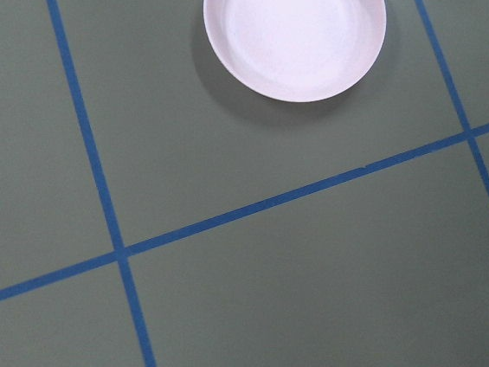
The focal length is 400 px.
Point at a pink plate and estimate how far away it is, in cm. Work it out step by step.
Pixel: (295, 20)
Edge pixels: (206, 26), (385, 26)
Size in the image = 385 − 206 = 179 px
Actual size ≈ 19.7 cm
Depth = focal length × actual size / size in the image = 400 × 19.7 / 179 = 44.0 cm
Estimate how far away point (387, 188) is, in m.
0.449
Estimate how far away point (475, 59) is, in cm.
48.5
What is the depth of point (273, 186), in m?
0.433
